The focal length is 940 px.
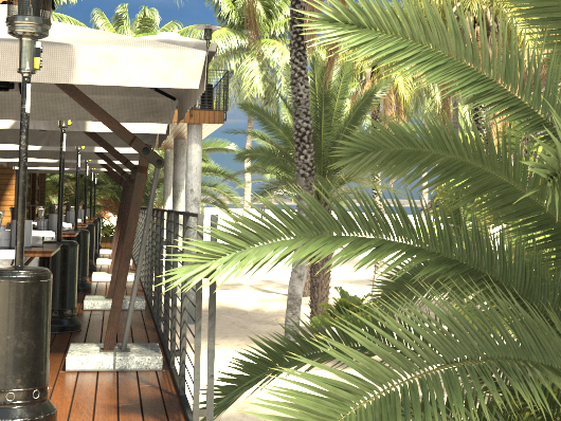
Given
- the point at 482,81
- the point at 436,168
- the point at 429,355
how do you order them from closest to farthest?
the point at 429,355 → the point at 482,81 → the point at 436,168

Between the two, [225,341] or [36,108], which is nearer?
[36,108]

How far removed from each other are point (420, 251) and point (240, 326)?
18656 mm

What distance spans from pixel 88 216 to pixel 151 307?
10392 mm

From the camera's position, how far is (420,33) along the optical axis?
367 centimetres

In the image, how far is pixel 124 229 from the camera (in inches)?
374

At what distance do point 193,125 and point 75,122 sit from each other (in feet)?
48.0

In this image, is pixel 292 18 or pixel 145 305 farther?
pixel 292 18

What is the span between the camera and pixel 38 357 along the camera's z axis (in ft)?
14.5

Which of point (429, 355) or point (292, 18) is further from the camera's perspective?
point (292, 18)

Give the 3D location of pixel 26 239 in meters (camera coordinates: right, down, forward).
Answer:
(-1.59, 0.18, 5.97)

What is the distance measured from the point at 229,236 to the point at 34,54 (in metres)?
1.31

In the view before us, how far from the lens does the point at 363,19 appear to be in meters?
3.60

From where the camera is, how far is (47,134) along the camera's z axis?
10562 mm

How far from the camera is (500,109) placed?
3635 millimetres

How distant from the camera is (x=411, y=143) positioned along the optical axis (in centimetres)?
527

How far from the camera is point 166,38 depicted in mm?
23860

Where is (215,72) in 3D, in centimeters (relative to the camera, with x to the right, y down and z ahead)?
(-357, -758, 5119)

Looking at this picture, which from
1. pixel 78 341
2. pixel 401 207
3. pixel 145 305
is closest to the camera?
pixel 401 207

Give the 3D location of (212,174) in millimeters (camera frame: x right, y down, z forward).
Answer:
(-2667, -1445, 36844)

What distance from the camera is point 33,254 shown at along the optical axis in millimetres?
5611

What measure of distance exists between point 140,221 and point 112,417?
9190 millimetres

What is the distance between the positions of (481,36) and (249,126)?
4795cm
